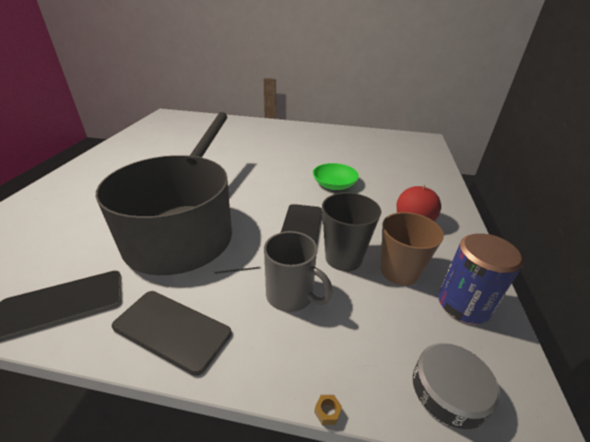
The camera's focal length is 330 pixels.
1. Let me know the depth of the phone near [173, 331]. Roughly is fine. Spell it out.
seventeen inches
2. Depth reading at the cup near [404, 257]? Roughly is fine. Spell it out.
eighteen inches
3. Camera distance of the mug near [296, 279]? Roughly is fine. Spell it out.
seventeen inches
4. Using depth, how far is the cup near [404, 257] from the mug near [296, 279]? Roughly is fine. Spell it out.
six inches
